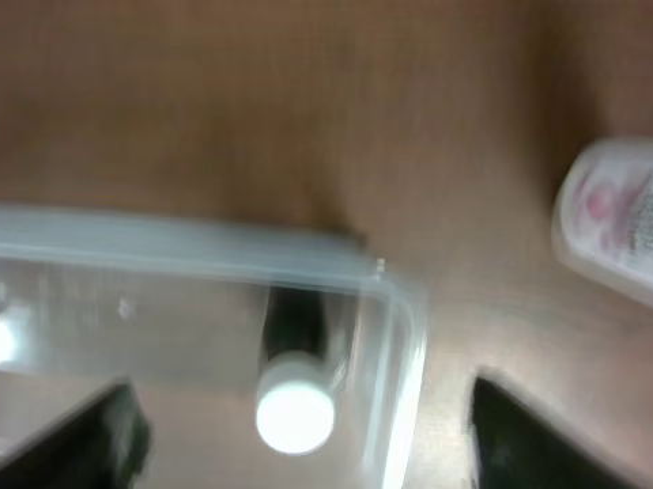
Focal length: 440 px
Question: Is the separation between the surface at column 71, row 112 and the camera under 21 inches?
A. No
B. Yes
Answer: B

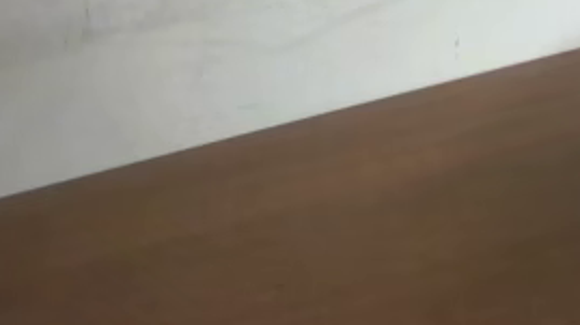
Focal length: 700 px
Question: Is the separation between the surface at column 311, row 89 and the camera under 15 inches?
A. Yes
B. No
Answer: B

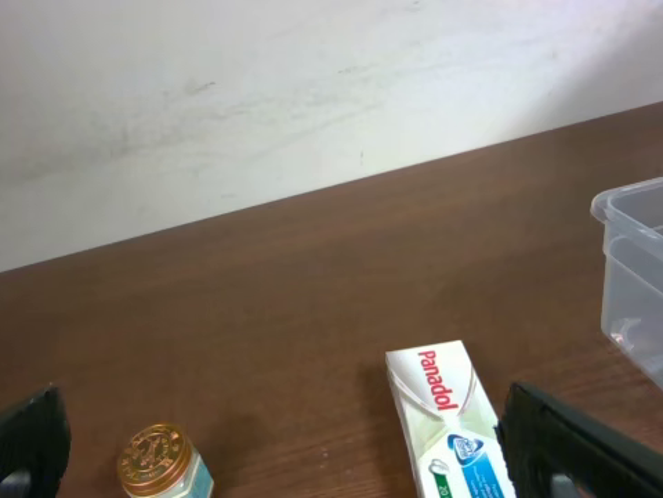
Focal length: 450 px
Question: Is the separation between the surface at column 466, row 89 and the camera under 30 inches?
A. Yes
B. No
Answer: A

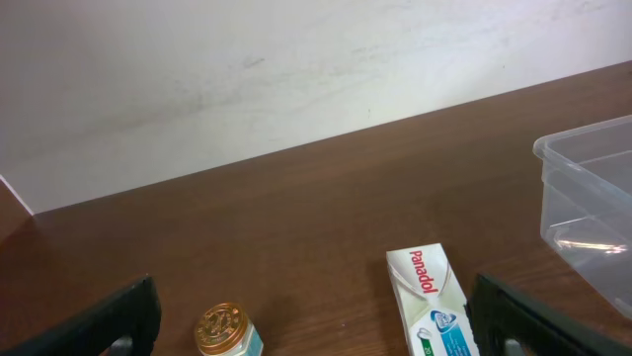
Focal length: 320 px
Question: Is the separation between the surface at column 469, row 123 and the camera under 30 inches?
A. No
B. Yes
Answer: B

